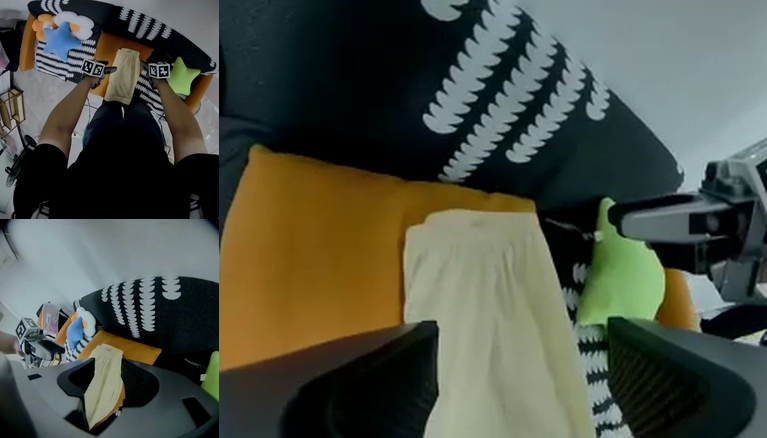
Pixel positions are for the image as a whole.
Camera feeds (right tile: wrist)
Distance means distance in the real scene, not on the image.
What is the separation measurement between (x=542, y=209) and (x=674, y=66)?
0.37 meters

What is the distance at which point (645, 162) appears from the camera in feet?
1.61

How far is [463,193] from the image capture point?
1.139 ft

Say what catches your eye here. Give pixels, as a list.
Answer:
- shorts [496, 386]

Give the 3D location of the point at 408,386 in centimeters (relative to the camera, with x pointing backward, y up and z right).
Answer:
(-7.5, -5.3, -2.7)

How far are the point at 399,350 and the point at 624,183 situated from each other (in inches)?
21.82

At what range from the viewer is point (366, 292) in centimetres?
23.9

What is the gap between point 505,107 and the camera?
0.33 meters

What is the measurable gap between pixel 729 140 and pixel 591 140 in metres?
0.45

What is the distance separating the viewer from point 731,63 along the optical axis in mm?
300

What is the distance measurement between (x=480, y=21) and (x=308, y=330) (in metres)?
0.35

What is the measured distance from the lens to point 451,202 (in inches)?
13.01

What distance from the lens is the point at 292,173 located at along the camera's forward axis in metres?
0.24

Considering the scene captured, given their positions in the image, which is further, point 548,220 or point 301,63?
point 548,220

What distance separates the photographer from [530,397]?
0.736 feet

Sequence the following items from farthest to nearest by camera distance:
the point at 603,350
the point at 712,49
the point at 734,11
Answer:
1. the point at 603,350
2. the point at 712,49
3. the point at 734,11

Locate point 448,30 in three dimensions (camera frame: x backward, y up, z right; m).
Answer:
(-0.241, 0.204, -0.054)

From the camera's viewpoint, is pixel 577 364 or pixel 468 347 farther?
pixel 577 364
